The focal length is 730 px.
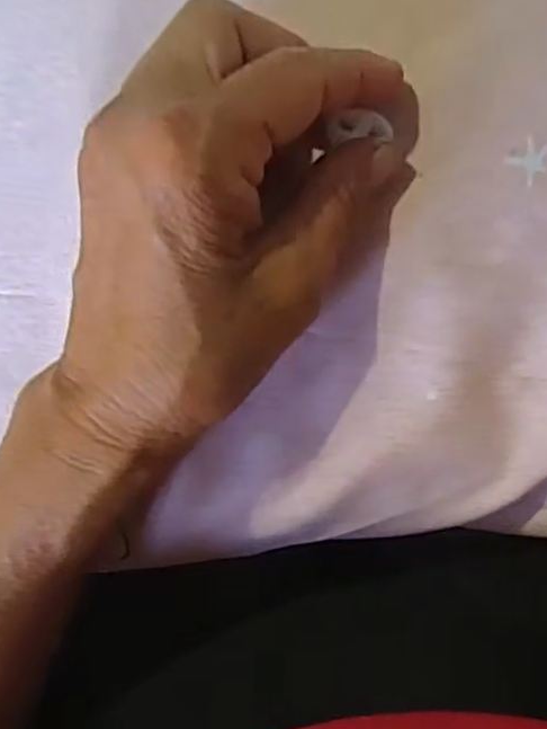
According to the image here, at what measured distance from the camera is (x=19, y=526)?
21.9 centimetres

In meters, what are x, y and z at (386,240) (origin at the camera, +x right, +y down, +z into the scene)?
(0.038, -0.039, 0.249)

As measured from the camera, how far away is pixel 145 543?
0.268 meters

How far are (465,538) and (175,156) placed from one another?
20.0 centimetres

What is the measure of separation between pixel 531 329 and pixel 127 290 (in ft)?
0.412

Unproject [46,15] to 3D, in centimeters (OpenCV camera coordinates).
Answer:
(-7.5, -11.5, 27.4)

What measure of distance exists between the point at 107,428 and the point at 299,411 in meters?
0.069

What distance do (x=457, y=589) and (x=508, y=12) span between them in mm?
216

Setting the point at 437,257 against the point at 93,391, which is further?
the point at 437,257

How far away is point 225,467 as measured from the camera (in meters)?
0.257

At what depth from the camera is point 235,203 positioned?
201mm

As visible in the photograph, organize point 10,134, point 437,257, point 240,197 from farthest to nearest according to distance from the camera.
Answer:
point 10,134, point 437,257, point 240,197

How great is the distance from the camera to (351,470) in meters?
0.244

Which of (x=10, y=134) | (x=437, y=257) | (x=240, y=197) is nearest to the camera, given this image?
(x=240, y=197)

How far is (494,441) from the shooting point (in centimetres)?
23.5

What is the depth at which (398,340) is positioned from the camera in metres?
0.245

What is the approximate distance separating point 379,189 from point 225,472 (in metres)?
0.107

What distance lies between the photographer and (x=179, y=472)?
25.8cm

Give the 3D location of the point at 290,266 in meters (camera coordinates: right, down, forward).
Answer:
(0.006, -0.026, 0.213)

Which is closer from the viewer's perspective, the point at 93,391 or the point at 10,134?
the point at 93,391

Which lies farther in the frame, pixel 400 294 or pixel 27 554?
pixel 400 294

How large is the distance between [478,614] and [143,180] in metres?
0.222

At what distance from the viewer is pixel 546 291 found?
234 mm
